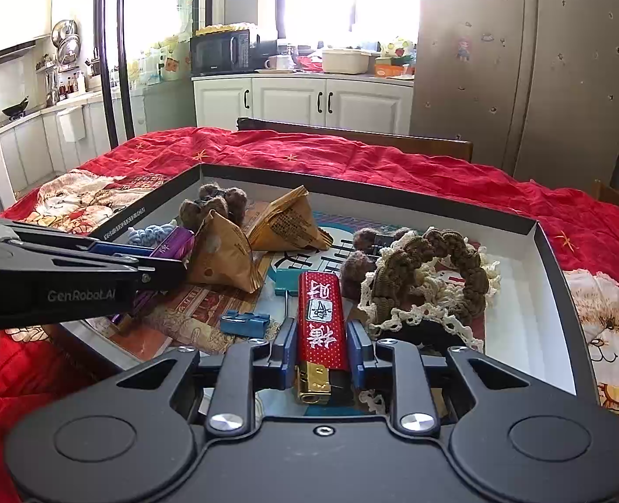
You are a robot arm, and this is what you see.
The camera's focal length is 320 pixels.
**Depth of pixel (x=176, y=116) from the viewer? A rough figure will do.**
Around 196cm.

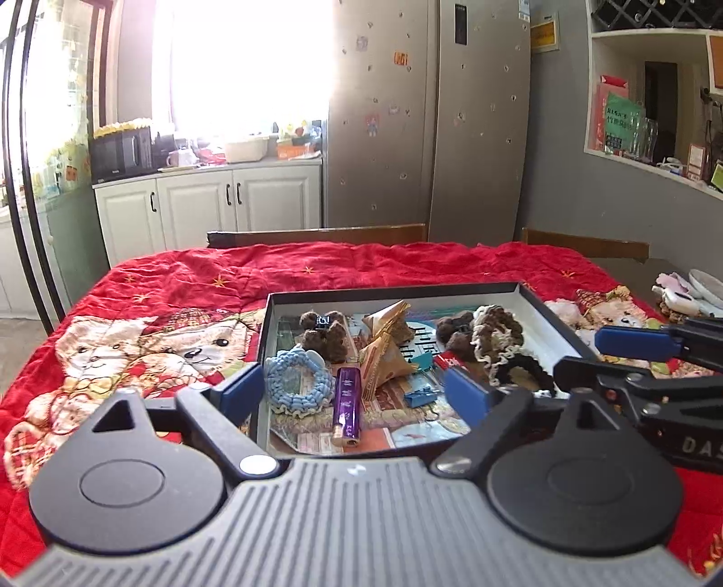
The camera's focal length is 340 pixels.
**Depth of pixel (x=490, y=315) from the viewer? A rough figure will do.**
Around 31cm.

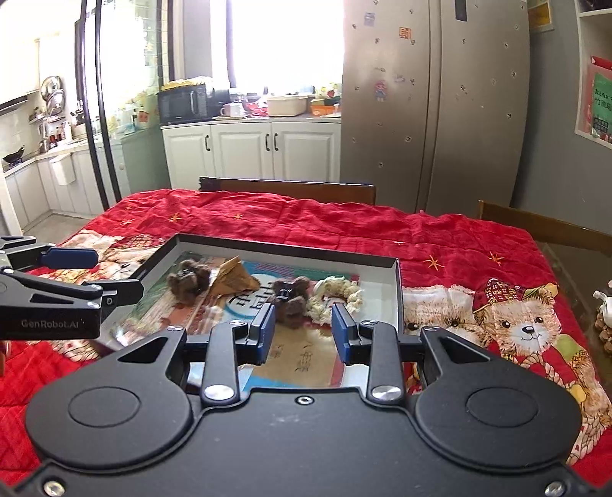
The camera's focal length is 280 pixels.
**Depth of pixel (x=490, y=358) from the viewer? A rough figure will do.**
Around 6cm.

